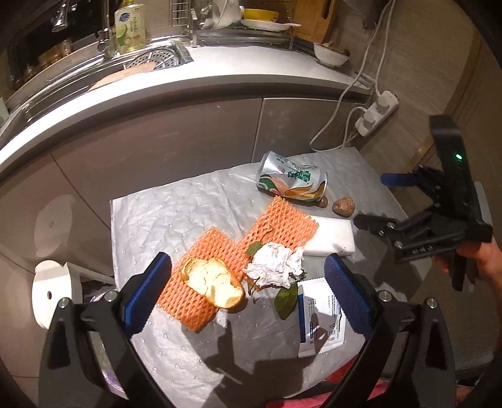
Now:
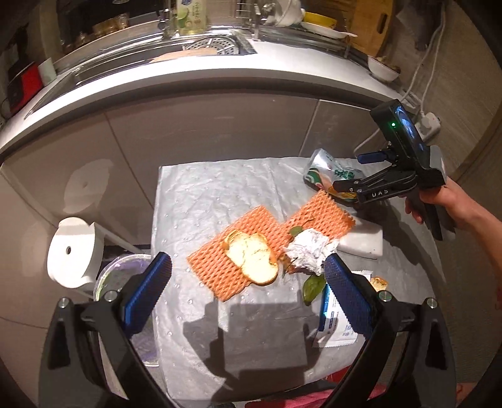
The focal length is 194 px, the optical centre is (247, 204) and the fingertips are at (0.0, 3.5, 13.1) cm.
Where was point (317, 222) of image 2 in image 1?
[278, 232]
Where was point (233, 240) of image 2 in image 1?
[191, 269]
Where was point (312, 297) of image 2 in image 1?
[287, 311]
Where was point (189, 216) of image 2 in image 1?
[146, 249]
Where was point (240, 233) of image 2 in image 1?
[197, 260]
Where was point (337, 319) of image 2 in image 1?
[318, 328]
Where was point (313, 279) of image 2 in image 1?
[284, 292]
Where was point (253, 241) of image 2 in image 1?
[212, 266]
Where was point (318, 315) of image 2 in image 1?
[297, 327]
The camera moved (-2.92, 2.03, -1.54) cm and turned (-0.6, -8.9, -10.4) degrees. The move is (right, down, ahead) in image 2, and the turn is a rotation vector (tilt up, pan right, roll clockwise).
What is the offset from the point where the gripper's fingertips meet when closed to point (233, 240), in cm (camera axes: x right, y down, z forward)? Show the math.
Same point in image 1: (191, 269)
Lens distortion: too large to triangulate
Depth by eye ≈ 25.0 cm
Right of the camera ≈ -1.8 cm
Down from the camera ≈ 4.8 cm
From the fingertips = (right, down, depth) - fingertips = (-1.8, 4.8, 25.0) - (0.0, 3.5, 13.1) = (-1.8, 1.3, 11.9) cm
Between the fingers? no
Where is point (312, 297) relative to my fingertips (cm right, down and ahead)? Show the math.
Same point in image 1: (287, 311)
Lens distortion: too large to triangulate
Depth by eye ≈ 22.4 cm
Right of the camera ≈ 8.7 cm
Down from the camera ≈ 12.4 cm
From the fingertips = (right, down, depth) - fingertips = (8.7, 12.4, 22.4) - (0.0, 3.5, 13.1) = (8.7, 8.9, 9.3) cm
Between the fingers? no
